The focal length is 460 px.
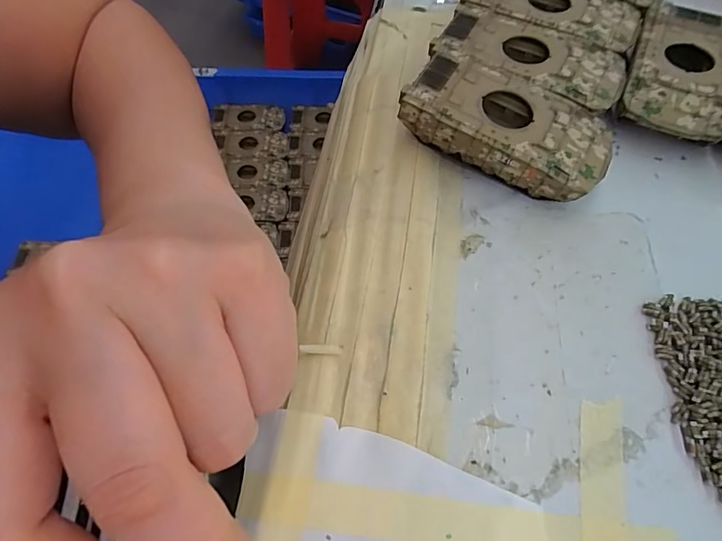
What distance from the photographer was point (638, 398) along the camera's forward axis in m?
0.176

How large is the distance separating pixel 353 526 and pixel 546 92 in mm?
209

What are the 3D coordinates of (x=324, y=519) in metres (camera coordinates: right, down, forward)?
(-0.012, 0.083, 0.153)

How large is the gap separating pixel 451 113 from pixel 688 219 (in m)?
0.125

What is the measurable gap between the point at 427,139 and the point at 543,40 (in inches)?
3.70

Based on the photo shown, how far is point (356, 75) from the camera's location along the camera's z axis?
0.916ft

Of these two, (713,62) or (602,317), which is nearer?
(602,317)

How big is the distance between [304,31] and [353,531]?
1481mm

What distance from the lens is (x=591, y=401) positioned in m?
0.175

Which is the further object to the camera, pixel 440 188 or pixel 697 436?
pixel 440 188

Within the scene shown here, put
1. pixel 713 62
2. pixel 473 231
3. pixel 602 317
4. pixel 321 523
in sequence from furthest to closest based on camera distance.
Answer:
pixel 713 62, pixel 473 231, pixel 602 317, pixel 321 523

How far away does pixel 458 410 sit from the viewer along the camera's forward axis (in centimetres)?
17.5

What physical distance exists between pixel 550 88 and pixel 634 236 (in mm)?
83

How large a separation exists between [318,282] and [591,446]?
0.121 metres

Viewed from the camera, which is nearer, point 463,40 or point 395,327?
point 395,327

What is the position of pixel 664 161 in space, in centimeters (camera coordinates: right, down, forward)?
(15.5, -5.6, 23.7)

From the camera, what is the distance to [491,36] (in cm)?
25.1

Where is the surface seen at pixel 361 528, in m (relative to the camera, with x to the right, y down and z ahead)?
(0.000, 0.085, 0.153)

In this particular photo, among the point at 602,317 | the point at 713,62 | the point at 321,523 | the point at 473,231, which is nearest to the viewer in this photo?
the point at 321,523

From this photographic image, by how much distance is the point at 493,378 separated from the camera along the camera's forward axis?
0.181 m

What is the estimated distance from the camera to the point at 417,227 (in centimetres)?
20.8

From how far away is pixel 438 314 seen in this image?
7.50 inches

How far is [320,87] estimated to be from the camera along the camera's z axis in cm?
63.4
